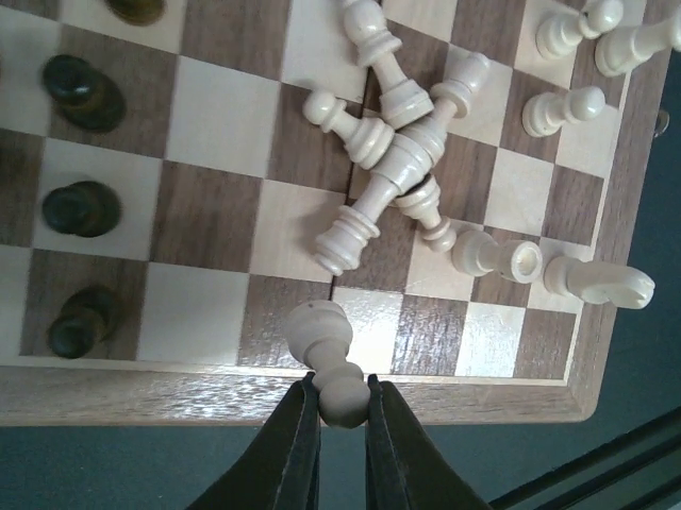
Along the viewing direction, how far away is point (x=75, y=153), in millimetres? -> 115 millimetres
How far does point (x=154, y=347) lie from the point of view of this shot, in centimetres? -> 12.7 centimetres
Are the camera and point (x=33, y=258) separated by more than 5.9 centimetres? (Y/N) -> Y
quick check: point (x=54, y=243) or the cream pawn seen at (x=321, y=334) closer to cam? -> the cream pawn seen at (x=321, y=334)
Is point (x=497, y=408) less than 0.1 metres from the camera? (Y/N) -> N
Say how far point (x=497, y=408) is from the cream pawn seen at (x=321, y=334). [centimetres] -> 11.9 centimetres
